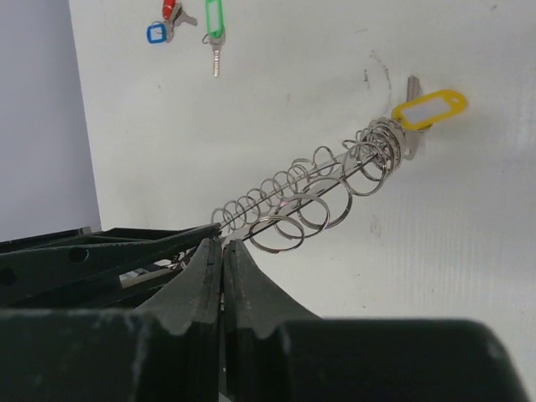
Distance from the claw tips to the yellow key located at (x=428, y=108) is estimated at nineteen centimetres.
